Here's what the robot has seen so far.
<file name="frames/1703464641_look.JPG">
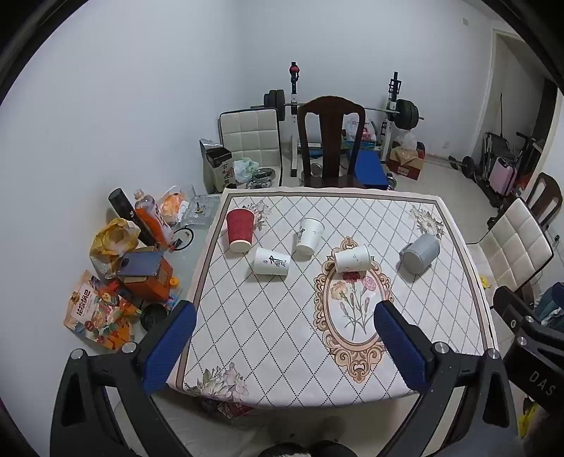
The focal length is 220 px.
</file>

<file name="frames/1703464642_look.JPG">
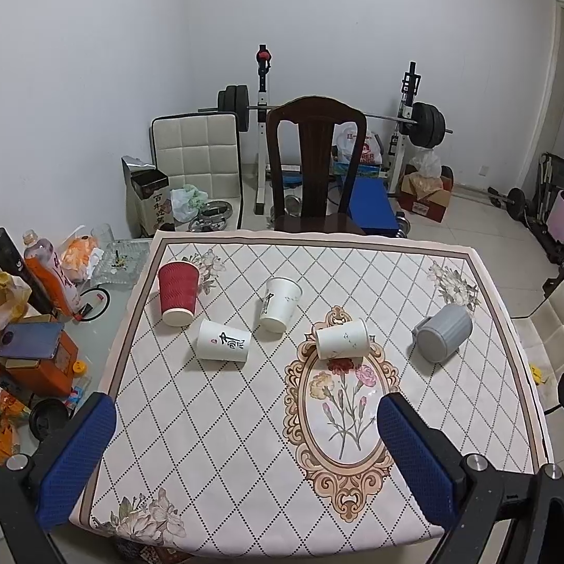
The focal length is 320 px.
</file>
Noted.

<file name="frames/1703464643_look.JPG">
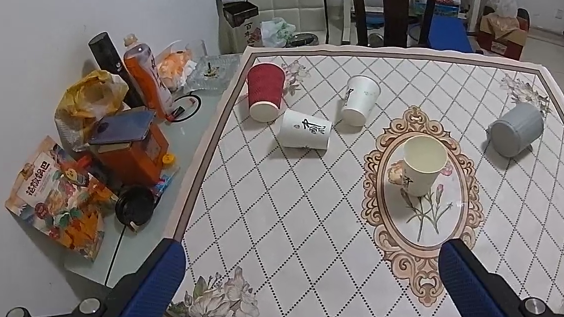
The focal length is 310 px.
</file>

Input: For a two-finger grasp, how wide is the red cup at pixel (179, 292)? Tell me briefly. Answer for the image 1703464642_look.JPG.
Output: Around 7.7 centimeters across.
